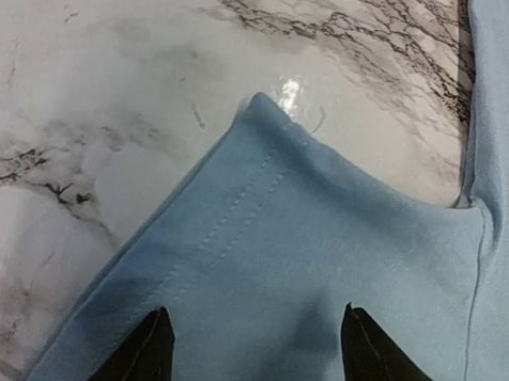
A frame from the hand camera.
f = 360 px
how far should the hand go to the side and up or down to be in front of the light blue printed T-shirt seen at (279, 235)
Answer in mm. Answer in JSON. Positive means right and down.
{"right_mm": 7, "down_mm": -16}
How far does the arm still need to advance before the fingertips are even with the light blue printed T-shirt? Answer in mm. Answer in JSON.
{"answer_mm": 23}
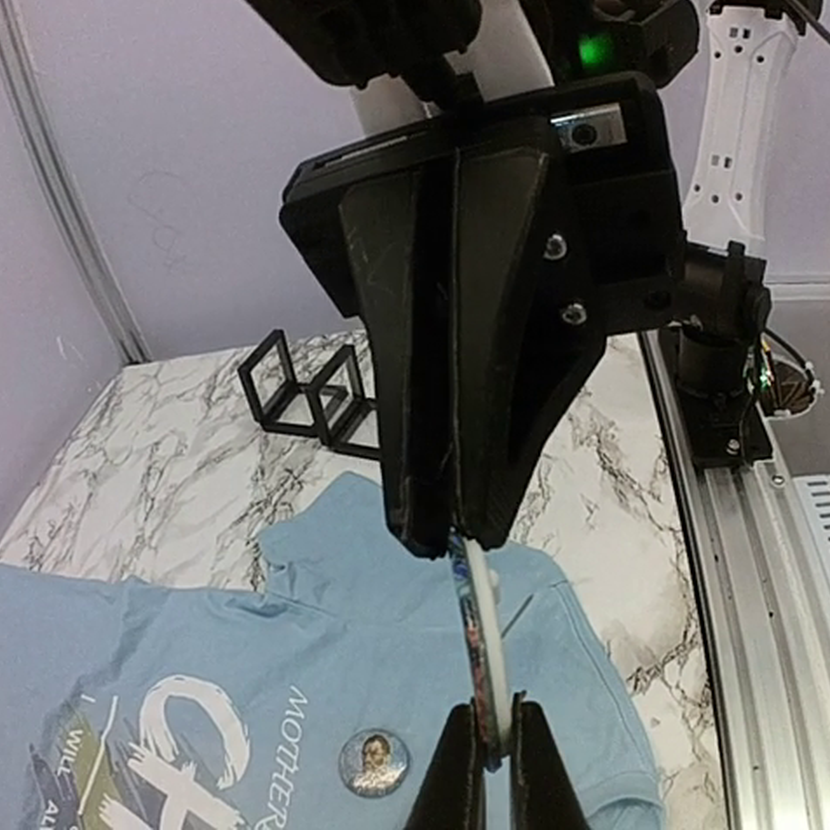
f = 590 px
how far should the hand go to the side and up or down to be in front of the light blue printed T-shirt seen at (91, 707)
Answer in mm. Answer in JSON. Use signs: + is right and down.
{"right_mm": -305, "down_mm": 249}
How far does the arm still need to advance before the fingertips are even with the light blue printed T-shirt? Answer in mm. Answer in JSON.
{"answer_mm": 156}
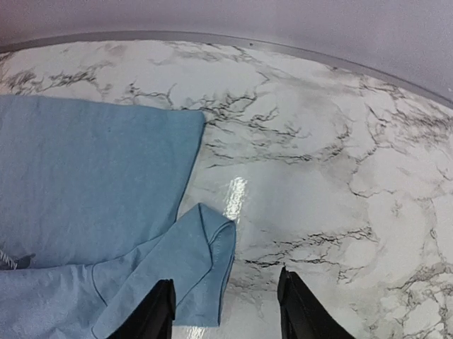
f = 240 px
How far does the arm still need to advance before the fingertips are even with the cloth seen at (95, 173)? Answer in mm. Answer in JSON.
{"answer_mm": 154}
